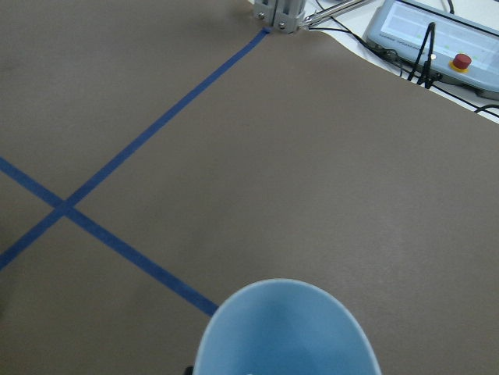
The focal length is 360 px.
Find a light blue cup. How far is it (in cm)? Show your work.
Position in the image: (281, 326)
Endpoints: (207, 326), (359, 326)
Span in the image = 359 - 207 = 152 px
Actual span ≈ 6.7 cm
Distance from the camera = focal length · actual span / span in the image = 360 · 6.7 / 152 = 15.9 cm
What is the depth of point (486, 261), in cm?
33.4
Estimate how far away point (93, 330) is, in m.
0.251
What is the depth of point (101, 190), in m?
0.317
